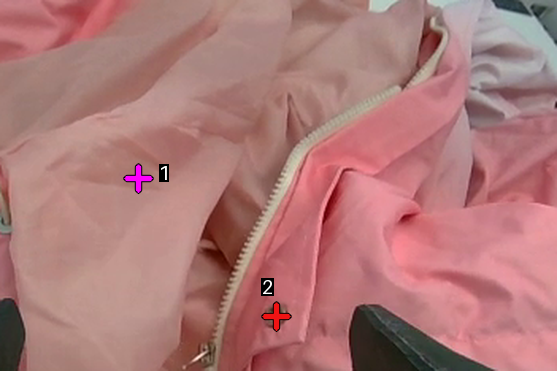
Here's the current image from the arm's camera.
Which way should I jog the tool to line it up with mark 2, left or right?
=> right
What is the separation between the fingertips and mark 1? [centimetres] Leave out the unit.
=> 13.4
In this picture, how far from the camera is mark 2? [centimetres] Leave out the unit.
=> 27.7
